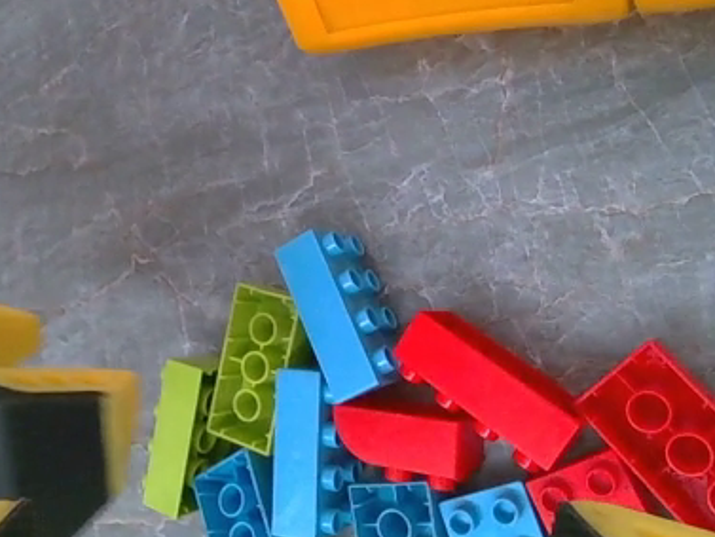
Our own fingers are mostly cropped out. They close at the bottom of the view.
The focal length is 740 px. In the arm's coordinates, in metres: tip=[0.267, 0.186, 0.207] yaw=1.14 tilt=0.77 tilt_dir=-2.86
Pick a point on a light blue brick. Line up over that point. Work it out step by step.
Light blue brick: at (313, 465)
Spot straight below the gripper: (572, 415)
Error right in the image ~ -0.092 m
Error up in the image ~ -0.023 m
Image right, in the arm's axes = (cos(yaw), sin(yaw)) = (cos(1.14), sin(1.14)) = (0.418, 0.909)
Image up, in the arm's axes = (-sin(yaw), cos(yaw)) = (-0.909, 0.418)
Move = error right * image right + error up * image up = -0.092 * (0.418, 0.909) + (-0.023) * (-0.909, 0.418) = (-0.018, -0.093) m
New position = tip + move = (0.267, 0.186) + (-0.018, -0.093) = (0.249, 0.093) m
Distance to move = sqrt((-0.018)**2 + (-0.093)**2) = 0.095 m
Lined up before moving (within 0.02 m)? 0.095 >= 0.02, so no
